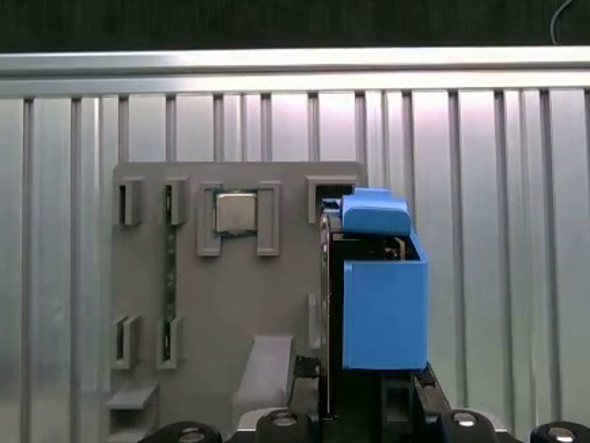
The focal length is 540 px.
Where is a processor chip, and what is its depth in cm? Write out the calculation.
Location: (239, 211)
Edges: (235, 190), (235, 234)
Size in pixels = 234 − 190 = 44 px
Actual size ≈ 3.4 cm
Distance = focal length × actual size / size in pixels = 540 × 3.4 / 44 = 41.7 cm
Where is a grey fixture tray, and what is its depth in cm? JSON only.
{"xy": [239, 291], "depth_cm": 43.2}
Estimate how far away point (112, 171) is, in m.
0.439
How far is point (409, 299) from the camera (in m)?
0.122
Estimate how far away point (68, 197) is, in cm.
43.8
